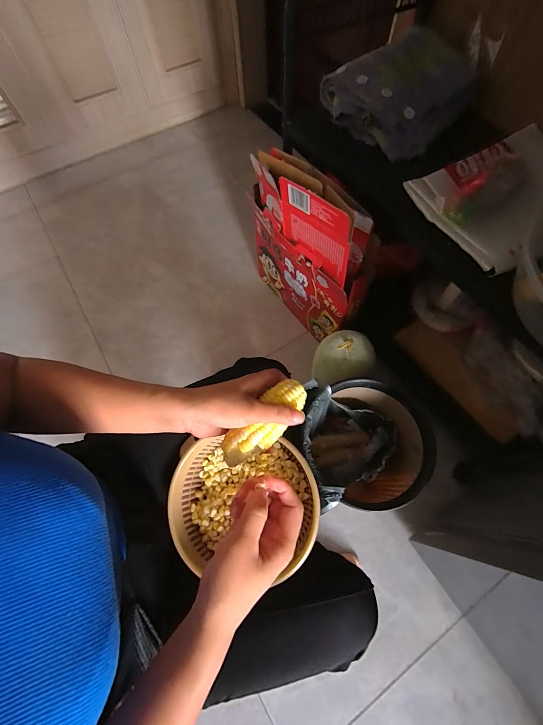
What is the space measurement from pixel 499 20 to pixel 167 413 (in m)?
1.013

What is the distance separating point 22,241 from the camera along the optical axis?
123.8 cm

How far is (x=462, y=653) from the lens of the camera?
2.199ft

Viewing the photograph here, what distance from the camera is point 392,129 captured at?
2.093 feet

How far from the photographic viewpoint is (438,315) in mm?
830

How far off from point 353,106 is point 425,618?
1.150m

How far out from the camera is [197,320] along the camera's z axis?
102.4 cm

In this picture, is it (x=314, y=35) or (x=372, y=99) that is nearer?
(x=372, y=99)

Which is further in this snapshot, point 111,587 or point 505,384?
point 505,384

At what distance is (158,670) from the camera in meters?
0.242

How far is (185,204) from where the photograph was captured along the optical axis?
1251mm

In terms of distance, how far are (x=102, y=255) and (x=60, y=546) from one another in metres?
1.205

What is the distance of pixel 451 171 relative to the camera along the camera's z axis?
588 millimetres

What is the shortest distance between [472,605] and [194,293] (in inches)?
45.74

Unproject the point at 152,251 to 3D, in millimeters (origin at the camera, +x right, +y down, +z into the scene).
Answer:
(-458, -425, 1163)

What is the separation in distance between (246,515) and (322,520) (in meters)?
0.629

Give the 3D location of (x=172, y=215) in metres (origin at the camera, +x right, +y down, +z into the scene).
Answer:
(-0.405, -0.604, 1.240)

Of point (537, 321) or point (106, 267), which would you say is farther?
point (106, 267)

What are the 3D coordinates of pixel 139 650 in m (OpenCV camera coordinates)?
(-0.142, 0.311, 0.327)

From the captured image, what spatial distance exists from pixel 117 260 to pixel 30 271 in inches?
13.74

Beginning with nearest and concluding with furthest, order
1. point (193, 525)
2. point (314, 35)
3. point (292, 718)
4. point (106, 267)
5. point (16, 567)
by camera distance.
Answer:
1. point (16, 567)
2. point (193, 525)
3. point (292, 718)
4. point (314, 35)
5. point (106, 267)

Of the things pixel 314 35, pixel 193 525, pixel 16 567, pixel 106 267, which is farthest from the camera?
pixel 106 267

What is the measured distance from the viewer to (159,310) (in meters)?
1.050
